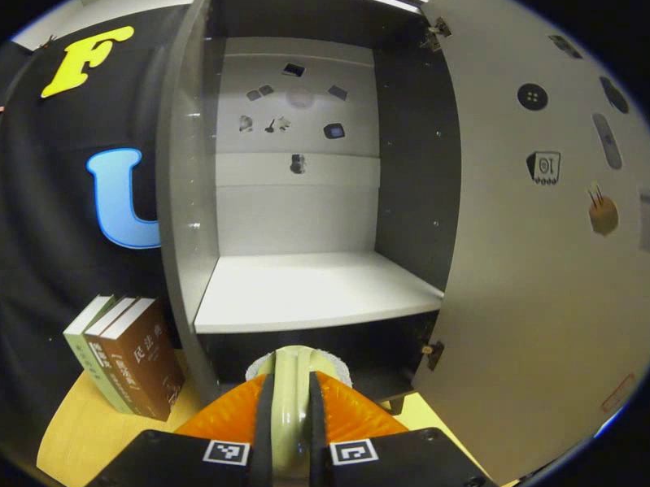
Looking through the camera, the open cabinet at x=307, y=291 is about 37.8 cm away.
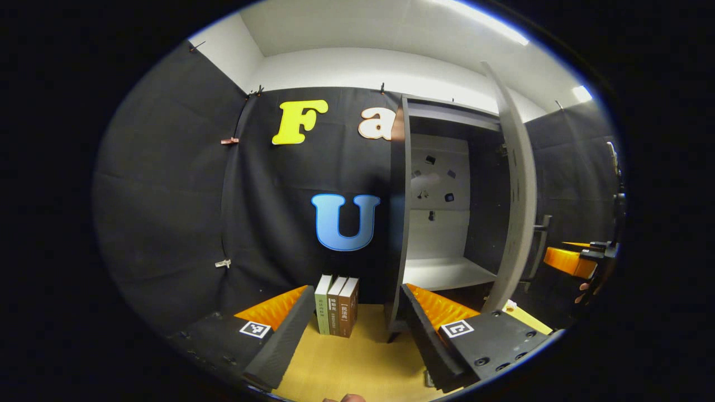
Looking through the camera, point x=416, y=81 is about 90.6 cm away.
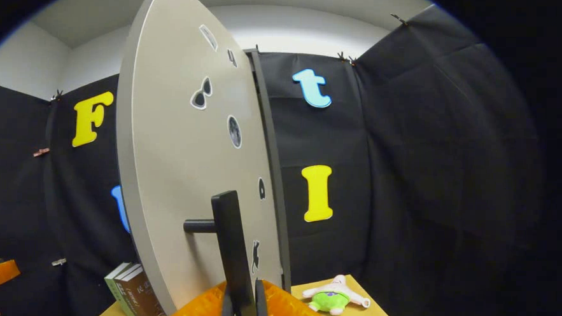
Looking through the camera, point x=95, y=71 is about 65.8 cm away.
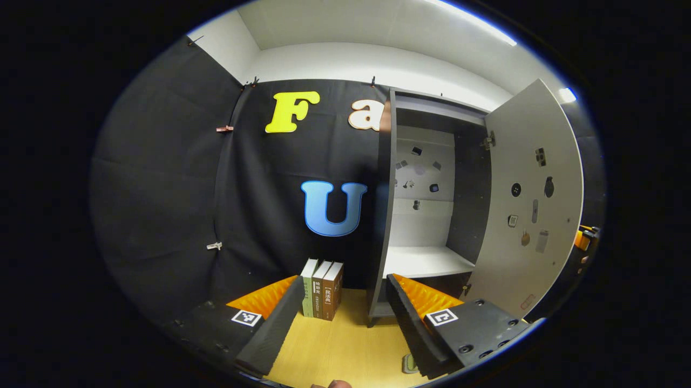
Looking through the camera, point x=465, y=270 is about 44.0 cm away.
